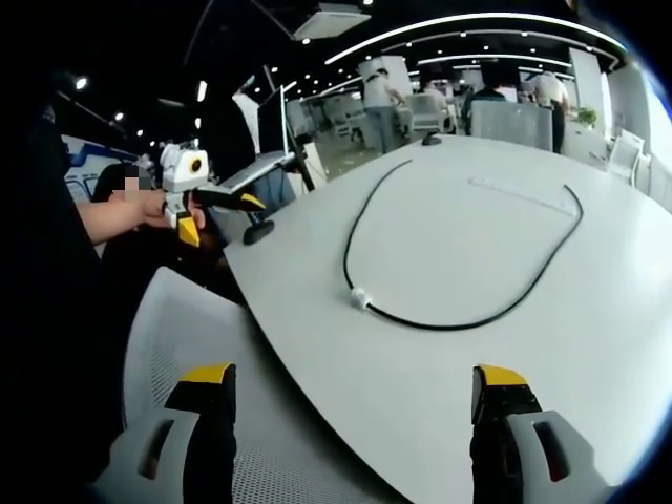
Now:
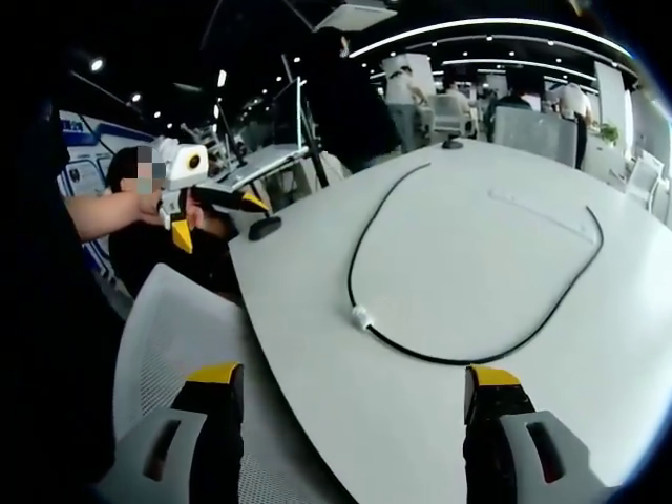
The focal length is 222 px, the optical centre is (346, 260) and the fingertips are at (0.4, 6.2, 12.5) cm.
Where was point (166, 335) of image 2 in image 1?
[173, 337]
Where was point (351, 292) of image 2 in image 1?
[348, 277]
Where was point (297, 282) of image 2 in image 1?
[296, 276]
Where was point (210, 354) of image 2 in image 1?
[217, 351]
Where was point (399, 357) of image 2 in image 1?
[399, 329]
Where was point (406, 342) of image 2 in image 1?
[405, 315]
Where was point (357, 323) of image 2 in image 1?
[357, 303]
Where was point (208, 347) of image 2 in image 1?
[215, 344]
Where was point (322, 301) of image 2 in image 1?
[321, 288]
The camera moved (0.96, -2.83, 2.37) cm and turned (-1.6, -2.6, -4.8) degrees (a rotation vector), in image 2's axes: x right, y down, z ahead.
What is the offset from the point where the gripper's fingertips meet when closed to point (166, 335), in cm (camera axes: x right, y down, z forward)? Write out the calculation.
Match in image 1: (173, 337)
Lens distortion: too large to triangulate
Depth ~ 21.1 cm
Right of the camera ~ -24.1 cm
Down from the camera ~ 10.0 cm
From the fingertips = (right, down, depth) - fingertips = (-24.1, 10.0, 21.1) - (0.4, 6.2, 12.5) = (-24.5, 3.8, 8.6) cm
Would closing now pinch that exact spot? no
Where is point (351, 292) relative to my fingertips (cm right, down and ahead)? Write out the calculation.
Match in image 1: (348, 277)
Lens distortion: small
With the camera's turn undone = (348, 277) rotated by (1.6, 2.6, 4.8) degrees = (357, 271)
Disparity in y = 271 - 292 = -21 px
Pixels from centre = 271 - 260 = 11 px
Depth = (focal length * move down - pixels from centre * move ahead) / disparity = (222 * (-2.83) - 11 * 2.37) / (-21) = (-628.26 - 26.07) / (-21) = -654.33 / (-21) = 31.2 cm
Right of the camera = (x - centre x) * depth / focal length = (351 - 346) * 31.2 / 222 = 0.7 cm
Down from the camera = (y - centre y) * depth / focal length = (292 - 260) * 31.2 / 222 = 4.5 cm
From the fingertips = (right, down, depth) - fingertips = (0.7, 4.5, 31.2) - (0.4, 6.2, 12.5) = (0.3, -1.7, 18.7) cm
Would closing now pinch that exact spot? no
